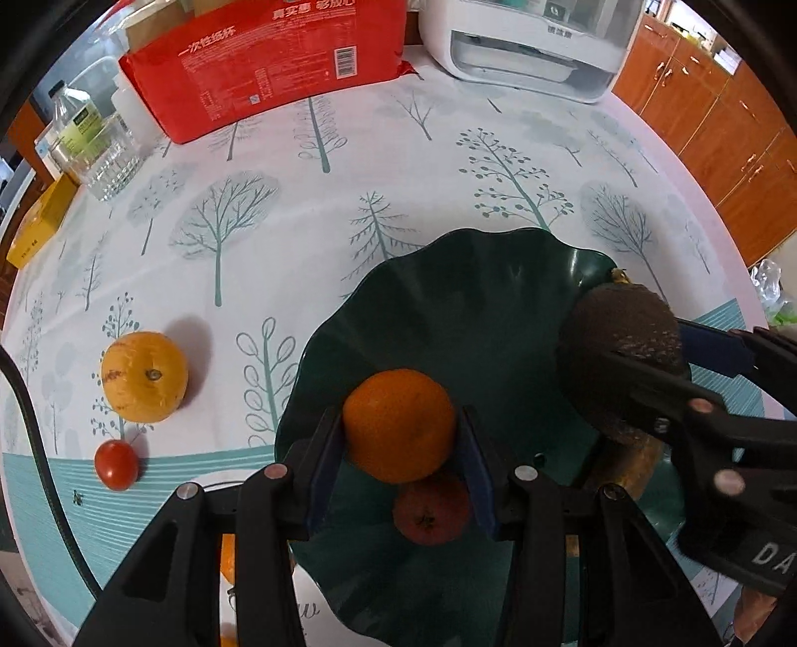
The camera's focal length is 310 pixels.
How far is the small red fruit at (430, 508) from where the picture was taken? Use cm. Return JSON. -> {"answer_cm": 11}
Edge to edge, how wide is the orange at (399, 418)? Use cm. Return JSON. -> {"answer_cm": 4}
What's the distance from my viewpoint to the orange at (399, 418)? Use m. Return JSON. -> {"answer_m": 0.10}
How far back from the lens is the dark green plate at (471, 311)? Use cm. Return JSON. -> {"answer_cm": 15}
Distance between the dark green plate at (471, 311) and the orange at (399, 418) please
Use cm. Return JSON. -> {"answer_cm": 8}
